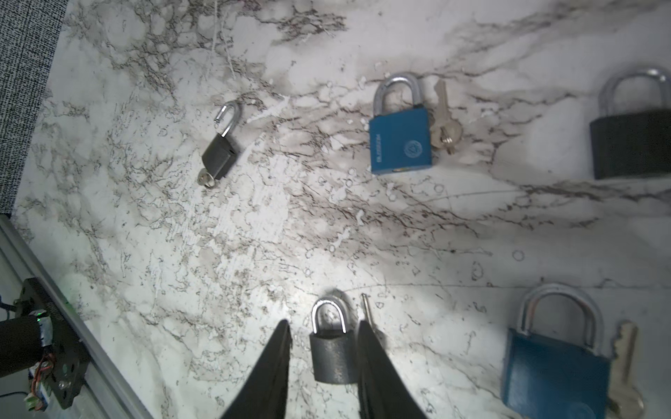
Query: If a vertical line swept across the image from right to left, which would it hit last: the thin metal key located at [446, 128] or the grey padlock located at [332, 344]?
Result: The grey padlock.
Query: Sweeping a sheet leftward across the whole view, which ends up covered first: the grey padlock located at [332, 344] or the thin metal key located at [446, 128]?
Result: The thin metal key.
